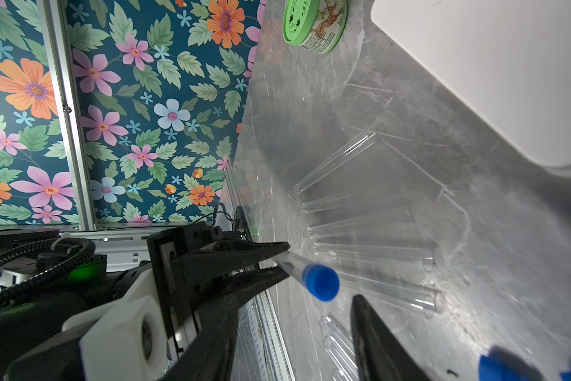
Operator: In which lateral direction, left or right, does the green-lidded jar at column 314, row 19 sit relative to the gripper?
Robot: right
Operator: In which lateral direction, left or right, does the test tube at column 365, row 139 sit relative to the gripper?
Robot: right
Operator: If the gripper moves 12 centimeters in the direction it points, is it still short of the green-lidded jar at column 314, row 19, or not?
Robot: yes
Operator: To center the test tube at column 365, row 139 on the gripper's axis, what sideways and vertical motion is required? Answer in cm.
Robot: right: 7.7; up: 3.0
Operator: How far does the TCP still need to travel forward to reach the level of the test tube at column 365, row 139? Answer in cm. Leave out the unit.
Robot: 15.0
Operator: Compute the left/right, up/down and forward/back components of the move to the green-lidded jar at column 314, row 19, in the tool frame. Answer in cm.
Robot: right: 2.7; up: 13.5; forward: 22.1
